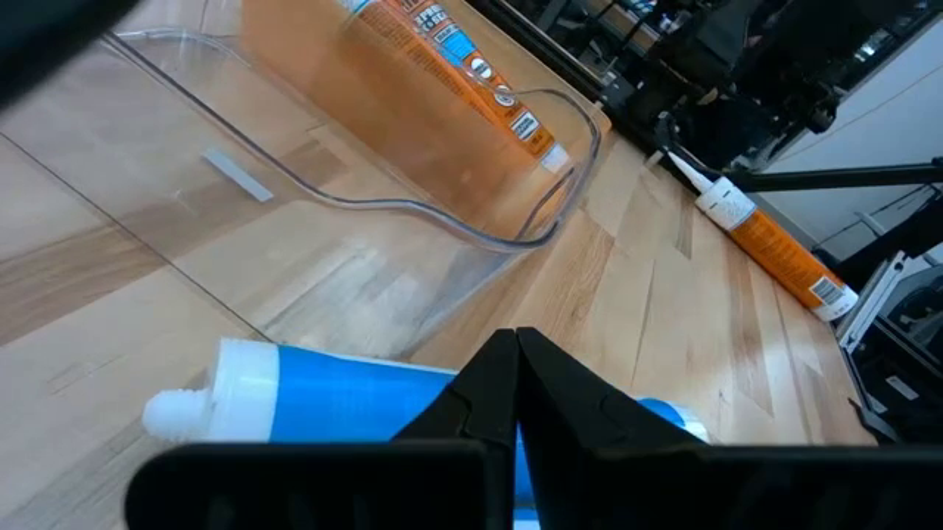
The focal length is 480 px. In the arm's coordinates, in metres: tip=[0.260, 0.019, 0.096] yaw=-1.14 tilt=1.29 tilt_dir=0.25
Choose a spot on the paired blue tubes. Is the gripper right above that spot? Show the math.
Paired blue tubes: pixel (341, 405)
Going straight down, the gripper lands at: (338, 523)
Gap right in the image ≈ -0.020 m
Gap up in the image ≈ 0.016 m
Image right, in the arm's axes = (cos(yaw), sin(yaw)) = (cos(-1.14), sin(-1.14)) = (0.418, -0.909)
Image up, in the arm's axes = (-sin(yaw), cos(yaw)) = (0.909, 0.418)
Move = gap right × image right + gap up × image up = -0.020 × (0.418, -0.909) + 0.016 × (0.909, 0.418) = (0.006, 0.025) m
New position = tip + move = (0.260, 0.019) + (0.006, 0.025) = (0.266, 0.044) m
Length of the move = √(0.006² + 0.025²) = 0.026 m
Lined up (within 0.02 m)? 0.026 ≥ 0.02, so no
